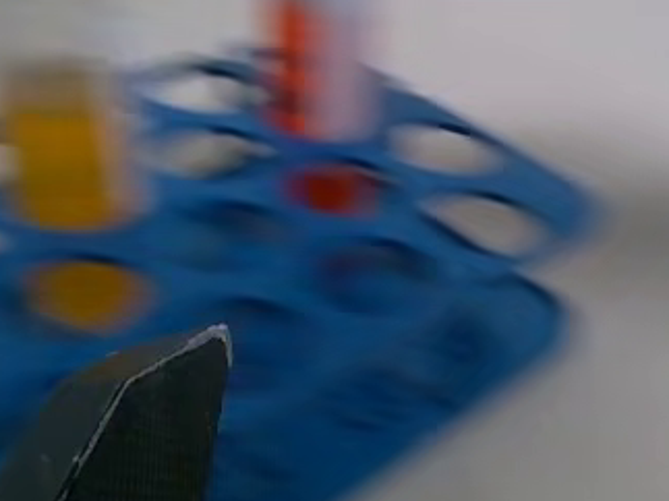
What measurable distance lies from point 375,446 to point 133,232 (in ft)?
0.238

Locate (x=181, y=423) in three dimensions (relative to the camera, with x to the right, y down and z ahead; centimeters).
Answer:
(-1.6, 1.8, 8.6)

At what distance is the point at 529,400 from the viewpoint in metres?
0.206

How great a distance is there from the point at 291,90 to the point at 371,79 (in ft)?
0.078

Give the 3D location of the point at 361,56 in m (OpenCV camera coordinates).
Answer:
(0.007, -0.050, 0.216)

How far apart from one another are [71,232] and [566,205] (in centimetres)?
11.7

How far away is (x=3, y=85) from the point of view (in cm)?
16.9

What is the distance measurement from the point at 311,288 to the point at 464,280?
0.033 m

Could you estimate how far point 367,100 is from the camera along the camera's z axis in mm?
228

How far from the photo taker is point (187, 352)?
0.292ft

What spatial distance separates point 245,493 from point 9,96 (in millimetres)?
93

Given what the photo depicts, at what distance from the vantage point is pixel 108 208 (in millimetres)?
189

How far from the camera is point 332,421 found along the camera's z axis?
194mm

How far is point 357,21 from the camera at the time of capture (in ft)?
0.680

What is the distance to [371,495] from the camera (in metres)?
0.183

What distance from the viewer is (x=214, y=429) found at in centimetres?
9.5

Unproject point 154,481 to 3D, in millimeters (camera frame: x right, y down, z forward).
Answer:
(-17, 22, 78)

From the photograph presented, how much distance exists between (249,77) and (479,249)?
0.104 meters
